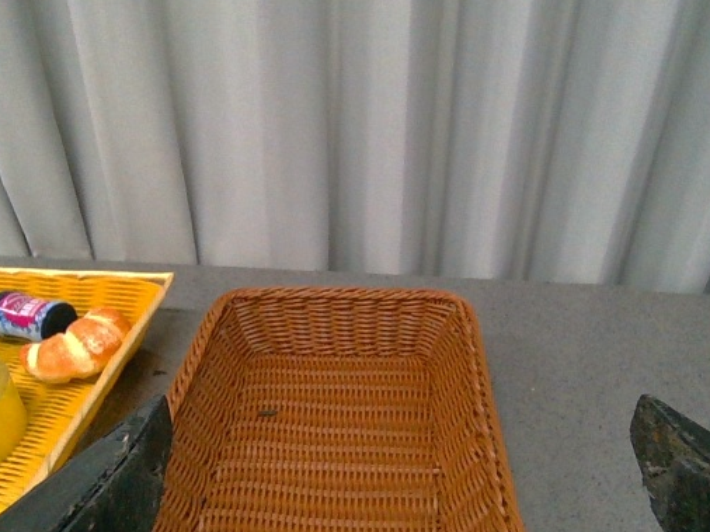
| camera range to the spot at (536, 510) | 405 millimetres |
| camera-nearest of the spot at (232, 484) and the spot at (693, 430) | The spot at (693, 430) |
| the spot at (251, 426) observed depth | 457 millimetres |
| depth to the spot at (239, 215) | 698 millimetres |
